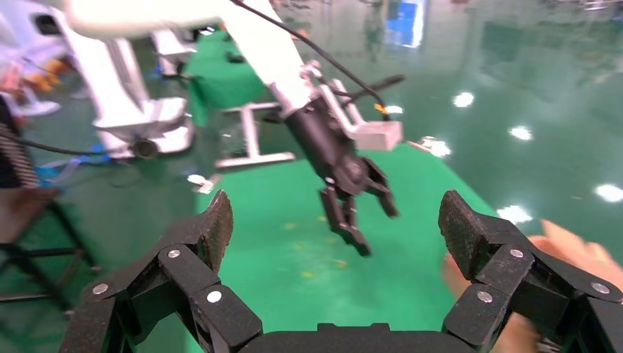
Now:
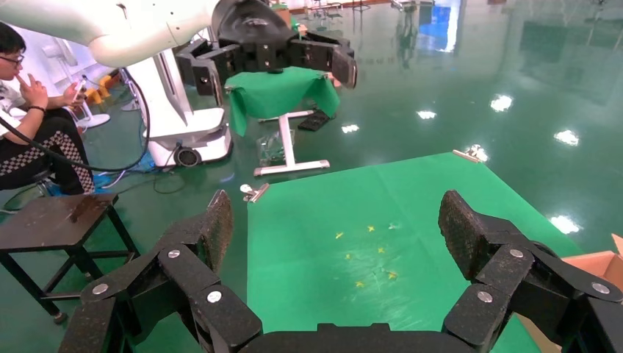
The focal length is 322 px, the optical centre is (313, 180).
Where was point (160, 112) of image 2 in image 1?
[113, 101]
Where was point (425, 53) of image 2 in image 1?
[392, 48]
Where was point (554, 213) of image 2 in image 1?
[507, 205]
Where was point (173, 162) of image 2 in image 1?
[128, 153]
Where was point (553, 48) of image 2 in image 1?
[510, 48]
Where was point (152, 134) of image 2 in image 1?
[105, 124]
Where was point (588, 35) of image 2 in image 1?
[540, 37]
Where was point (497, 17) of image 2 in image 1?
[460, 16]
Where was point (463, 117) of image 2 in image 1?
[425, 111]
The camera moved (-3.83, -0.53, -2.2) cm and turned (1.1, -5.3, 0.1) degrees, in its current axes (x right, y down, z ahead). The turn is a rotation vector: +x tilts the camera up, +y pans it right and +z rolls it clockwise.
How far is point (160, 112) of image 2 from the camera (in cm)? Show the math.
Same point in image 1: (113, 101)
Lens distortion: small
Corrected for the turn = (113, 101) rotated by (-1.1, 5.3, -0.1) degrees = (153, 112)
Disparity in x = 153 − 160 = -7 px, too small to triangulate
Estimated depth ≈ 229.6 cm
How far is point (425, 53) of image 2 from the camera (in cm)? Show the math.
Same point in image 1: (392, 48)
Lens distortion: small
Corrected for the turn = (392, 48) rotated by (-1.1, 5.3, -0.1) degrees = (423, 51)
Disparity in x = 423 − 425 = -2 px, too small to triangulate
Estimated depth ≈ 359.5 cm
